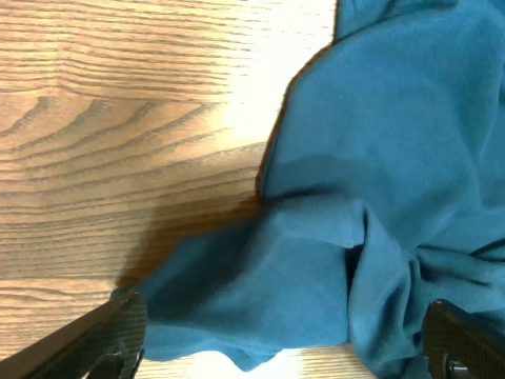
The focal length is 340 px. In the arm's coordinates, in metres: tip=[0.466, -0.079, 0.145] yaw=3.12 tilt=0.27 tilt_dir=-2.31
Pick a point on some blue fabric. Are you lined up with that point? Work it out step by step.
Blue fabric: pixel (444, 183)
Going straight down, the gripper lands at: (247, 185)
Error right in the picture ≈ 0.147 m
Error up in the picture ≈ -0.002 m
Picture right, in the arm's axes = (cos(yaw), sin(yaw)) = (cos(3.12), sin(3.12)) = (-1.000, 0.022)
Picture up, in the arm's axes = (-sin(yaw), cos(yaw)) = (-0.022, -1.000)
Move = error right * picture right + error up * picture up = 0.147 * (-1.000, 0.022) + (-0.002) * (-0.022, -1.000) = (-0.147, 0.005) m
Target = tip + move = (0.466, -0.079) + (-0.147, 0.005) = (0.319, -0.074) m
Distance to move = sqrt((-0.147)^2 + 0.005^2) = 0.147 m
Lined up (within 0.02 m)? 0.147 >= 0.02, so no
